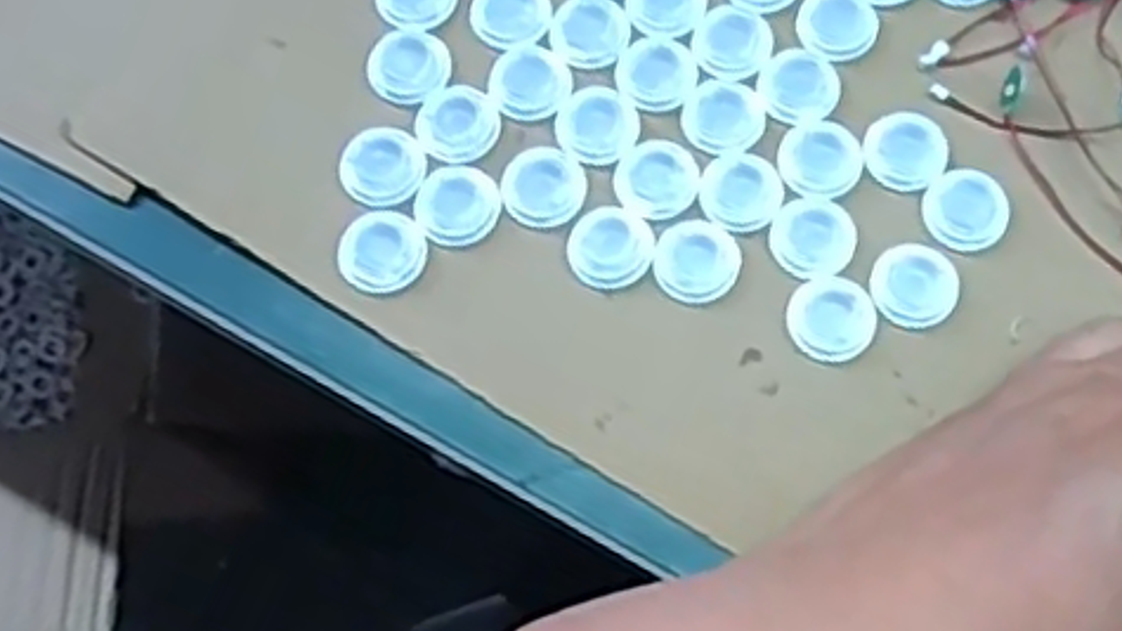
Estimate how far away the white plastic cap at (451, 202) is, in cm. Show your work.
Opposite edges: (412, 208), (501, 208)
Real span ≈ 2.4 cm
Span in the image = 501 − 412 = 89 px
Focal length ≈ 1340 px
Distance from the camera = focal length × real span / span in the image = 1340 × 2.4 / 89 = 36.1 cm
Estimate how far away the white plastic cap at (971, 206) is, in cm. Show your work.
Opposite edges: (920, 211), (1011, 211)
Real span ≈ 2.5 cm
Span in the image = 1011 − 920 = 91 px
Distance from the camera = focal length × real span / span in the image = 1340 × 2.5 / 91 = 36.8 cm
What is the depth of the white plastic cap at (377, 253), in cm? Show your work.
Opposite edges: (336, 253), (430, 253)
Real span ≈ 2.5 cm
Span in the image = 430 − 336 = 94 px
Distance from the camera = focal length × real span / span in the image = 1340 × 2.5 / 94 = 35.6 cm
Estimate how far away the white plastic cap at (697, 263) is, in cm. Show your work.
Opposite edges: (652, 262), (743, 262)
Real span ≈ 2.4 cm
Span in the image = 743 − 652 = 91 px
Distance from the camera = focal length × real span / span in the image = 1340 × 2.4 / 91 = 35.3 cm
